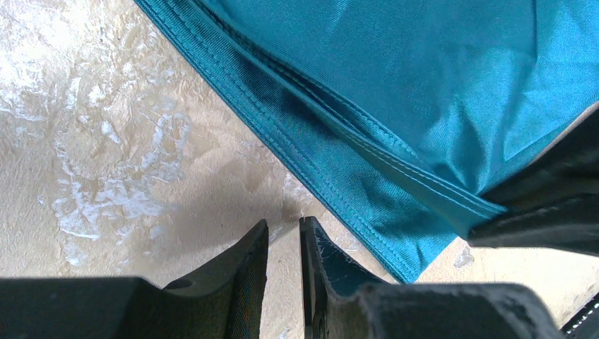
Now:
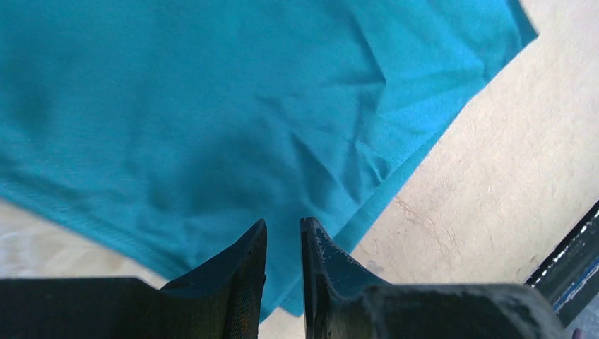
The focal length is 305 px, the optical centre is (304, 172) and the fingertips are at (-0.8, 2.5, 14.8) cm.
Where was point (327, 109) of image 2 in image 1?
[493, 69]
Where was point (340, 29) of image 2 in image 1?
out of view
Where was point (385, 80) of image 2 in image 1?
[537, 58]
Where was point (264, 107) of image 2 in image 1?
[444, 51]
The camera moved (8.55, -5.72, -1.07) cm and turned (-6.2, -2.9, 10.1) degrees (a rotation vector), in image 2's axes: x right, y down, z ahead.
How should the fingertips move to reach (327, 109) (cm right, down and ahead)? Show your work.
Match in image 1: (493, 69)
Lens distortion: small
Corrected for the turn = (493, 69) rotated by (6.2, 2.9, -10.1) degrees = (499, -10)
Shift in x = 499 − 327 = 172 px
Pixels from centre = 499 − 304 = 195 px
Depth = (focal length × move right − pixels from centre × move ahead) ÷ shift = (305 × 8.55 − 195 × (-1.07)) ÷ 172 = (2607.75 − (-208.65)) ÷ 172 = 2816.4 ÷ 172 = 16.4 cm
Right of the camera = (x − centre x) × depth ÷ focal length = (327 − 304) × 16.4 ÷ 305 = 1.2 cm
Down from the camera = (y − centre y) × depth ÷ focal length = (109 − 172) × 16.4 ÷ 305 = -3.4 cm
From the fingertips = (right, down, depth) − fingertips = (1.2, -3.4, 16.4) − (-0.8, 2.5, 14.8) = (2.0, -5.9, 1.6) cm
Would closing now pinch that exact spot? no
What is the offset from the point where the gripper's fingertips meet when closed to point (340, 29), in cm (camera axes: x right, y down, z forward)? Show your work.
Match in image 1: out of view, so can't triangulate
Depth by eye ≈ 15.2 cm
Right of the camera = (x − centre x) × depth ÷ focal length = (340 − 304) × 15.2 ÷ 305 = 1.8 cm
Down from the camera = (y − centre y) × depth ÷ focal length = (29 − 172) × 15.2 ÷ 305 = -7.1 cm
From the fingertips = (right, down, depth) − fingertips = (1.8, -7.1, 15.2) − (-0.8, 2.5, 14.8) = (2.6, -9.6, 0.4) cm
Would closing now pinch that exact spot? no
